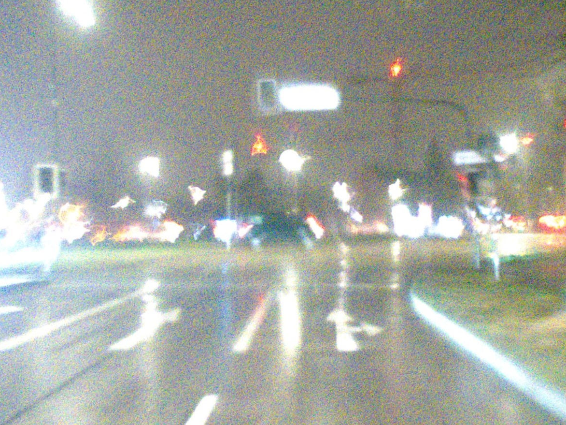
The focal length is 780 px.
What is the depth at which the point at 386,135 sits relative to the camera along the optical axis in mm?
26094

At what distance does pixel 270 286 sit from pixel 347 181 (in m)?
7.55

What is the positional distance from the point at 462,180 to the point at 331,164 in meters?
4.48

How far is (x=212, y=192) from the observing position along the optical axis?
50967 mm

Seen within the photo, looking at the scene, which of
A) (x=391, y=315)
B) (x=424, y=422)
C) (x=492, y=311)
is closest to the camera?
(x=424, y=422)

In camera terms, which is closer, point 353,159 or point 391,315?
point 391,315

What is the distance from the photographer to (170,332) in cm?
1185

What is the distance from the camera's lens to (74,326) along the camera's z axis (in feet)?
40.4

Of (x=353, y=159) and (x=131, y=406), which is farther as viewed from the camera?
(x=353, y=159)

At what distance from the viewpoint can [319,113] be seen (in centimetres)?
2620

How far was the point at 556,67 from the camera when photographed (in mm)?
11166

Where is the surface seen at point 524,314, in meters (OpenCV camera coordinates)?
(3.69, 1.48, 11.69)

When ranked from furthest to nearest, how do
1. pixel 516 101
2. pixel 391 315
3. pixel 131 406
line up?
pixel 516 101 → pixel 391 315 → pixel 131 406

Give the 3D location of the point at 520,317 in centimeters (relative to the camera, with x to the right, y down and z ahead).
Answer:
(352, 148, 1132)

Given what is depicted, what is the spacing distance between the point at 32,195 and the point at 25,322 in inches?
432

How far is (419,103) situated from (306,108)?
3.78 meters

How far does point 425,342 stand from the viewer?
10624 millimetres

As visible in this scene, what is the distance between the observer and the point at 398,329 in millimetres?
11785

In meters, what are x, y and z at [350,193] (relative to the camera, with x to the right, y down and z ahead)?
(2.28, -0.61, 26.30)

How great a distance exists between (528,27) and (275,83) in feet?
55.8

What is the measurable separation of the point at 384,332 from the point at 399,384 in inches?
163

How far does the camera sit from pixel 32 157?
23430mm

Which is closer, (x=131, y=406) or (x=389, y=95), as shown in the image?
(x=131, y=406)
